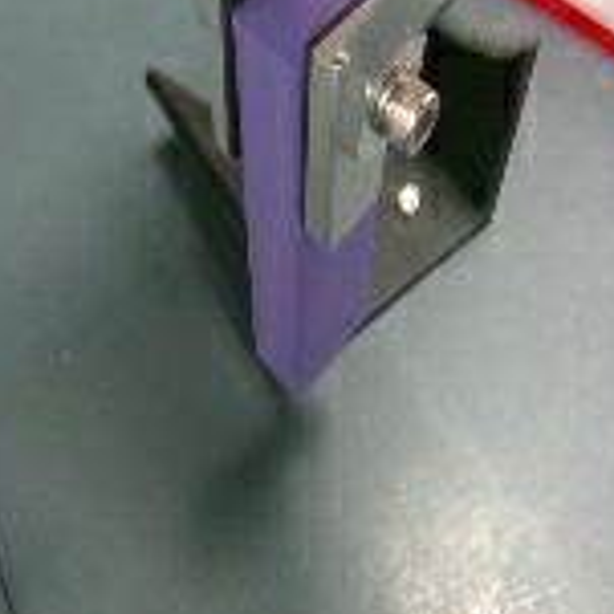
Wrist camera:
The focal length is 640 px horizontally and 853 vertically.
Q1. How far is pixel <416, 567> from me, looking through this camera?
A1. Approximately 22.2 cm.

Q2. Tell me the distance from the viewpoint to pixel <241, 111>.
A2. Around 14.0 cm.

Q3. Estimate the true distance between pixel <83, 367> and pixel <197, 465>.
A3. ~5.9 cm

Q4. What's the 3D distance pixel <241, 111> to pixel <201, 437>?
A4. Somewhere around 12.6 cm.

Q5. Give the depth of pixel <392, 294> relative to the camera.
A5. I'd say 26.3 cm.

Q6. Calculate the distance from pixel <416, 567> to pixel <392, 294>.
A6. Approximately 8.2 cm.

